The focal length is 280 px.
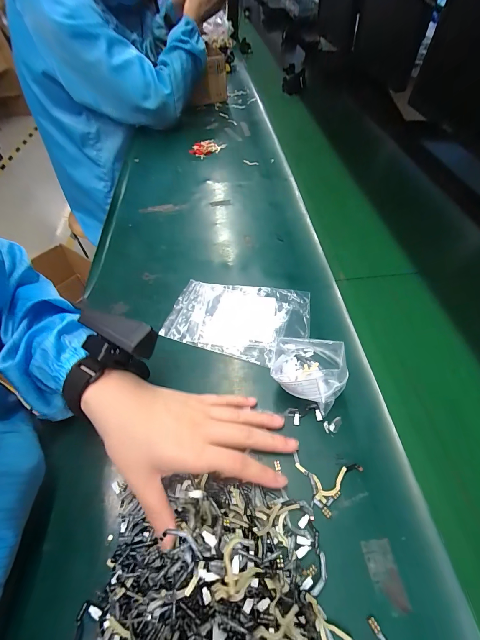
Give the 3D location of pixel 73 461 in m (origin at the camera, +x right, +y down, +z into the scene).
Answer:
(-0.161, 0.137, 0.273)

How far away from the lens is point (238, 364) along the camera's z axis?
0.33m

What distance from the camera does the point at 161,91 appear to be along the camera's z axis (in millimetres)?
696

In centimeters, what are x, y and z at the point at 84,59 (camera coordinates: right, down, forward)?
(-36.5, -61.0, 66.0)

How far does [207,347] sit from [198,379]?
0.134 feet

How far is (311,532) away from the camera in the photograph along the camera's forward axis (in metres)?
0.23

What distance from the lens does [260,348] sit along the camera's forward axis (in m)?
0.34

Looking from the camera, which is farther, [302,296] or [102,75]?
[102,75]

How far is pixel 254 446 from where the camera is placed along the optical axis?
25.4 centimetres

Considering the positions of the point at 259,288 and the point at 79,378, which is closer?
the point at 79,378

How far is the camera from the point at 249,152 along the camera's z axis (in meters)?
0.64

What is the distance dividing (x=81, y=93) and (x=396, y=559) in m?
1.06

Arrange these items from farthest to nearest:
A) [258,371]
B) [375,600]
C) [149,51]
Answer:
1. [149,51]
2. [258,371]
3. [375,600]

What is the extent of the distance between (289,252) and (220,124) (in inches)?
22.36

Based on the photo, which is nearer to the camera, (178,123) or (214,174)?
(214,174)

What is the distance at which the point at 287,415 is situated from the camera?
0.957ft

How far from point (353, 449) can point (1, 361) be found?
12.96 inches

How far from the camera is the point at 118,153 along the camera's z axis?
0.81 meters

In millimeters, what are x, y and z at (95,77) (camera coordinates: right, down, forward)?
(-353, -592, 687)

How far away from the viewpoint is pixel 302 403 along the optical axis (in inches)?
11.74

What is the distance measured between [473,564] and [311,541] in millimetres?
159

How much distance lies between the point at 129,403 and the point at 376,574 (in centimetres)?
23.9

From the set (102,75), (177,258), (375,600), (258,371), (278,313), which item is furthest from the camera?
(102,75)
